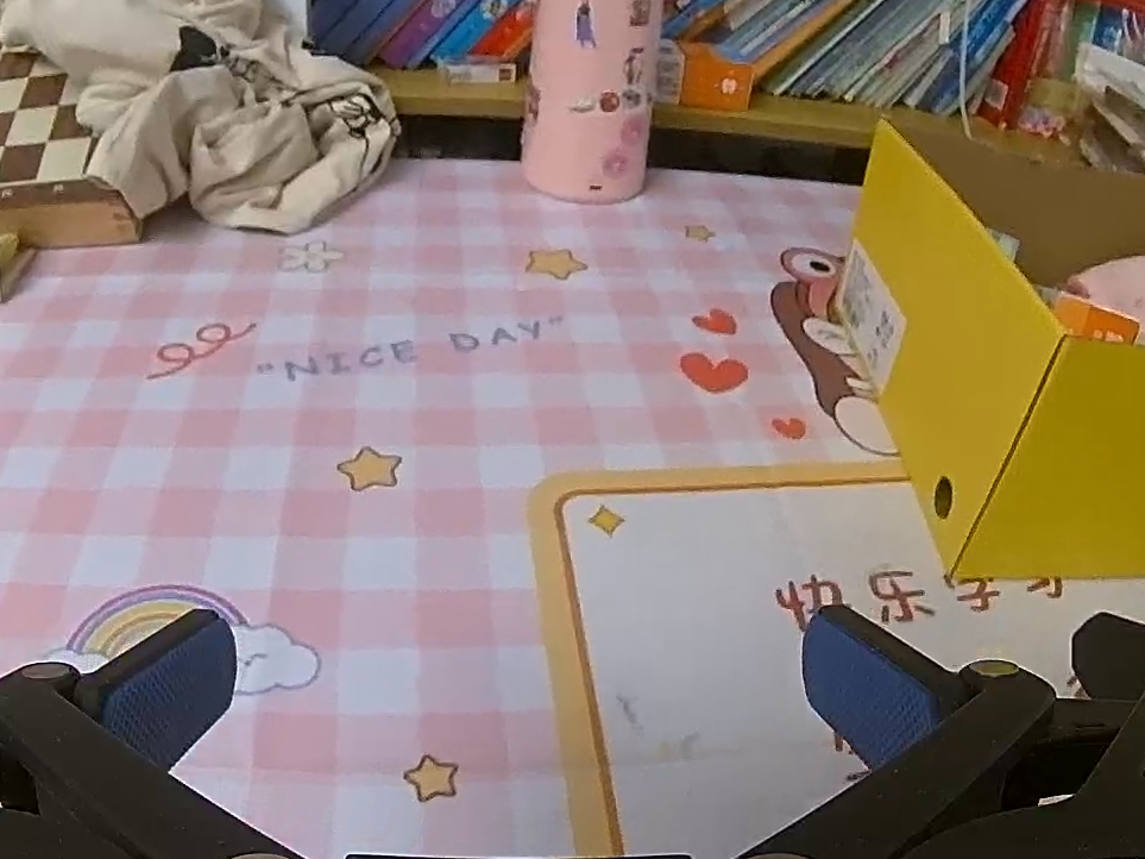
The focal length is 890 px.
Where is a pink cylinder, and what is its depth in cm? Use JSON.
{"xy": [592, 75], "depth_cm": 53.2}
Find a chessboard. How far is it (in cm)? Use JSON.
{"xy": [27, 140], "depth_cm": 47.7}
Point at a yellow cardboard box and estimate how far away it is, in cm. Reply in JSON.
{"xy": [1139, 462], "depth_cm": 28.6}
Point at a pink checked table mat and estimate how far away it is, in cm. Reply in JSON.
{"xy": [283, 438], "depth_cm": 37.4}
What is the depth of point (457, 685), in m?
0.28
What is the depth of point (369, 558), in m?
0.32
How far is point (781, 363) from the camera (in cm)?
44.7
